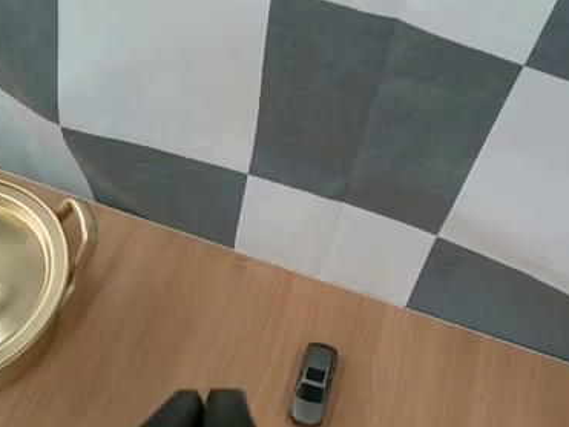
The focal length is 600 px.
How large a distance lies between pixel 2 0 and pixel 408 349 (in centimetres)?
41.5

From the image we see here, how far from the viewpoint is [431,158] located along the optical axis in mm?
415

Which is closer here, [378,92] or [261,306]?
[378,92]

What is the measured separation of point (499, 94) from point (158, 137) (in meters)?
0.258

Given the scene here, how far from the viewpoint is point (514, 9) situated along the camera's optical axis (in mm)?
332

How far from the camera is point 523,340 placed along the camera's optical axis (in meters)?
0.498

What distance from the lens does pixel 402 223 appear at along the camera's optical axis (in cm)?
46.7

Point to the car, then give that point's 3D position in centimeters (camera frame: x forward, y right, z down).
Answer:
(313,384), at (43.9, 2.2, 12.8)

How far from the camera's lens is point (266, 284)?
51.0 cm

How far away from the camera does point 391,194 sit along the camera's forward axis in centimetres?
45.1

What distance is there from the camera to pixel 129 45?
0.434 metres

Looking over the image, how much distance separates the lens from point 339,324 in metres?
0.495

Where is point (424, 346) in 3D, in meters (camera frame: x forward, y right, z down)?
(0.492, 0.116, 0.111)

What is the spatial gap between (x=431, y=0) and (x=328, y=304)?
0.258 metres

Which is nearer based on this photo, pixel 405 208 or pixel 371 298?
pixel 405 208

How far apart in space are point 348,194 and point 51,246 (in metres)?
0.226

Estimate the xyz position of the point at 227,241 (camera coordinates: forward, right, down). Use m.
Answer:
(0.524, -0.050, 0.025)
